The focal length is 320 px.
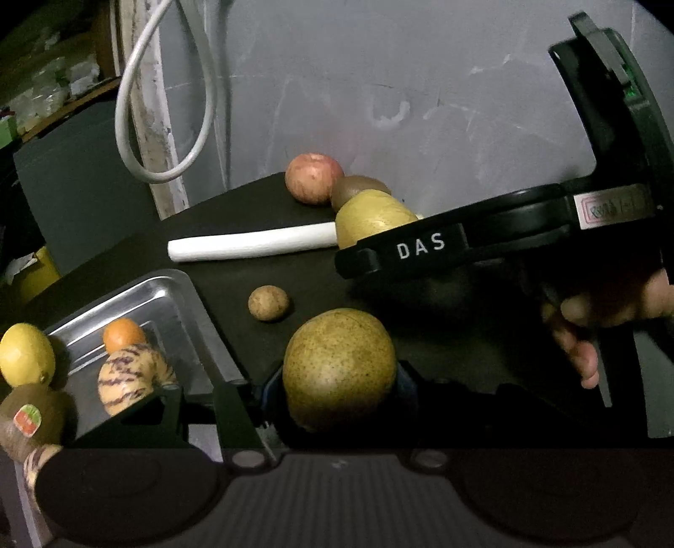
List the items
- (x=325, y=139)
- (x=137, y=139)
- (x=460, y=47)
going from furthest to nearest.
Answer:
(x=137, y=139) → (x=325, y=139) → (x=460, y=47)

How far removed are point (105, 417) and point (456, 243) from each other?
0.240 m

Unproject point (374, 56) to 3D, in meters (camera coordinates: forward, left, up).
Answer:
(0.239, -0.033, 0.228)

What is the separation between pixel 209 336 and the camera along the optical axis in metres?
0.200

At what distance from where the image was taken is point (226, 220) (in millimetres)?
328

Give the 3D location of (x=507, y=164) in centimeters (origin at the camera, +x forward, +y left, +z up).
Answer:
(21.4, -13.7, 10.4)

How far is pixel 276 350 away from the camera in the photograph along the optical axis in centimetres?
21.4

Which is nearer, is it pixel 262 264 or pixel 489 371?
pixel 489 371

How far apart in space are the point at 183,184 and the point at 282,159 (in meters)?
0.273

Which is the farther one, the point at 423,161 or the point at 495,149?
the point at 423,161

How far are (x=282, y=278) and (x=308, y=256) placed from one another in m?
0.036

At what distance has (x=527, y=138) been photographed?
0.619 ft

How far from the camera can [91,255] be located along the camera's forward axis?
0.760 m

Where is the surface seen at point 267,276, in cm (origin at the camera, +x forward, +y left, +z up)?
(26.6, 6.3, 1.3)

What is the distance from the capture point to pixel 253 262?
27.8cm

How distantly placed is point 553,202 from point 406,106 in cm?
21.8

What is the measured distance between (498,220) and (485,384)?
0.472 feet

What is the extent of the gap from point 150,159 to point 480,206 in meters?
0.628

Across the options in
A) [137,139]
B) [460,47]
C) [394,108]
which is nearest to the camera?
[460,47]

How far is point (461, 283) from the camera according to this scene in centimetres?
26.7

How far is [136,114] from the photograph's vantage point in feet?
1.396

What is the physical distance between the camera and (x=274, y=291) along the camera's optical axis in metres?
0.221

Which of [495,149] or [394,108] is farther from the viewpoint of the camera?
[394,108]
